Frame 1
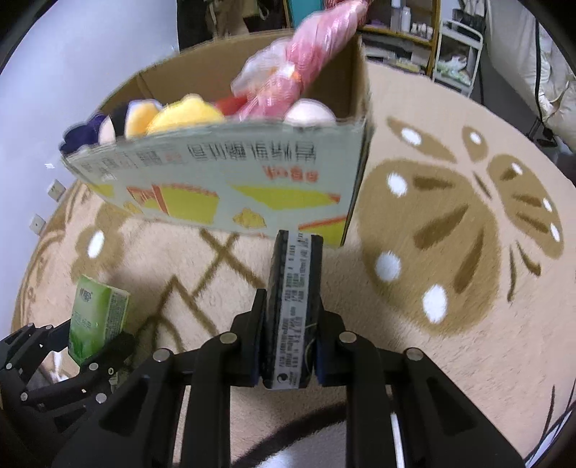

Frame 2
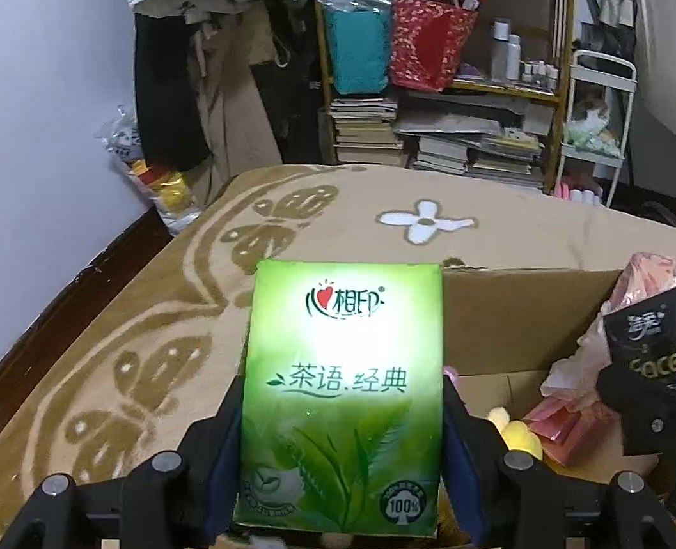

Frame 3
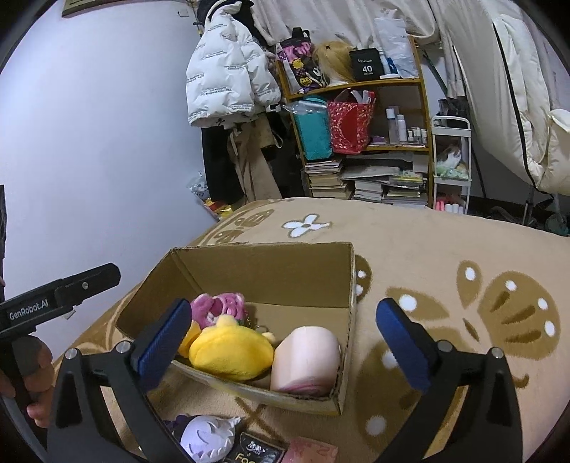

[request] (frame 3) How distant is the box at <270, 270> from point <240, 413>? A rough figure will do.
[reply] 0.17 m
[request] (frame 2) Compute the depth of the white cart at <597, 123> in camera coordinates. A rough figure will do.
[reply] 0.89 m
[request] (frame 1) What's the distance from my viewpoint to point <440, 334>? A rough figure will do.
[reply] 0.12 m
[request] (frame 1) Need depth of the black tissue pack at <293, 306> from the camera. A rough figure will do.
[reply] 0.08 m
